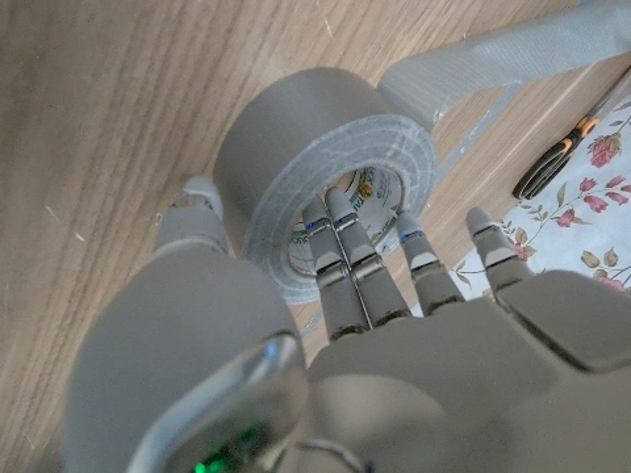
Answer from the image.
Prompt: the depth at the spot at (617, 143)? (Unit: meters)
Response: Roughly 0.377 m.

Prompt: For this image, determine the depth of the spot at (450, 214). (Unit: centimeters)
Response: 35.7 cm.

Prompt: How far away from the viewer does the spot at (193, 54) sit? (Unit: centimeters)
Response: Maybe 13.2 cm.

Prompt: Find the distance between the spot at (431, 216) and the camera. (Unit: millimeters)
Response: That's 334 mm.

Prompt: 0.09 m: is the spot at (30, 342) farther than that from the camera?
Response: yes

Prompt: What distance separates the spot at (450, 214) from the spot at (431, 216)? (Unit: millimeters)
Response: Approximately 41 mm.

